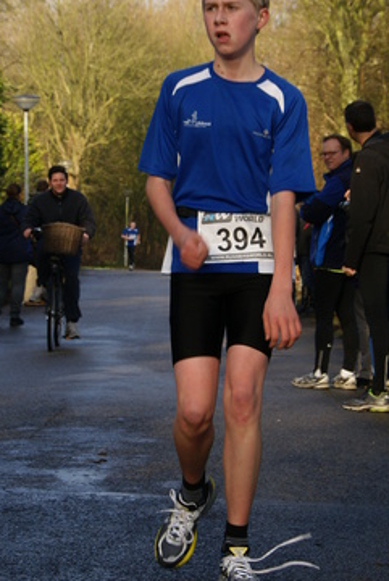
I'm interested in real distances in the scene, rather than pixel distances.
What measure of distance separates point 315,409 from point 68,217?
6.09m

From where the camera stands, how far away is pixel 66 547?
544cm

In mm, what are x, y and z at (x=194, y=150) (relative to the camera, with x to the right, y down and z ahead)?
(0, -464, 4895)

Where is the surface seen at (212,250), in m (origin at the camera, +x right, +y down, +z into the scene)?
(0.06, -0.13, 4.82)

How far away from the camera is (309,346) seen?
16.4 m

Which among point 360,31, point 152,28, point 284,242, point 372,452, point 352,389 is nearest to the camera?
point 284,242

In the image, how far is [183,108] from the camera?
194 inches

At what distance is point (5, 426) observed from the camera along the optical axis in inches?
356

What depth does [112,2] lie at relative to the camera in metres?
54.2

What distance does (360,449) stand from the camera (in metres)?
8.35

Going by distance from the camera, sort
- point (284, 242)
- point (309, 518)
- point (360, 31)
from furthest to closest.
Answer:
point (360, 31) > point (309, 518) > point (284, 242)

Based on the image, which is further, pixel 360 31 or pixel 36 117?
pixel 36 117

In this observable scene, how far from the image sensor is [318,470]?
753 cm

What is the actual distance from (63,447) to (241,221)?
3.56 m

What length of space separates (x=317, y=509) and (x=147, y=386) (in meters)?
5.29

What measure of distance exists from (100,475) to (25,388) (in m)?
4.34

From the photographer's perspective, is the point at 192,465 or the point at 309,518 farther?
the point at 309,518

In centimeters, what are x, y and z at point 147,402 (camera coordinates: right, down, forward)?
(-33, 79, 1043)

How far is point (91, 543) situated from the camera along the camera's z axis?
18.2 ft

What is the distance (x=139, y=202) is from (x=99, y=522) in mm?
60734

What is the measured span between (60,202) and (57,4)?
3965 cm

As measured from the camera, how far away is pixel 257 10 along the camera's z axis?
4.95 metres
